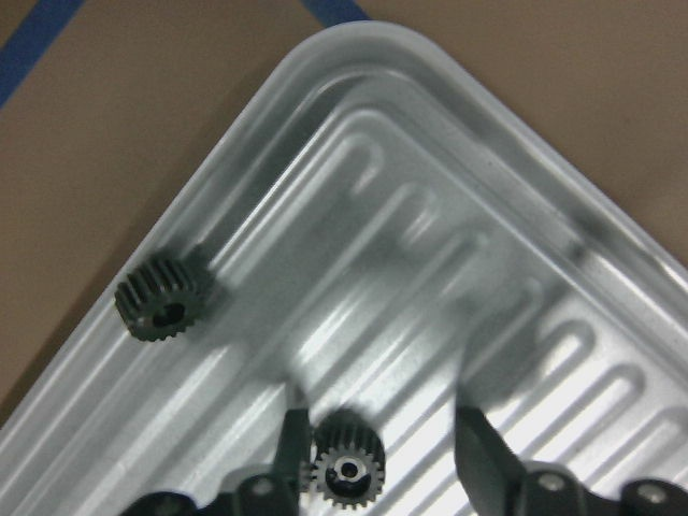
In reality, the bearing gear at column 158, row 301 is 0.8 in wide.
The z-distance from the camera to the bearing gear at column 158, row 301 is 5.0 in.
